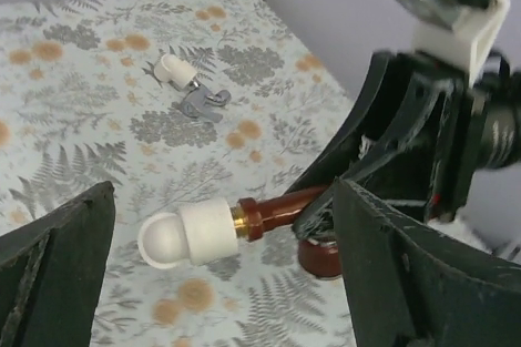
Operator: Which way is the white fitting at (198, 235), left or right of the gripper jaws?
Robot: Should be left.
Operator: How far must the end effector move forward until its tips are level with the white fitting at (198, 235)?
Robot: 3.7 centimetres forward.
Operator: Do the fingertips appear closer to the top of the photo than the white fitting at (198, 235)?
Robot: Yes.
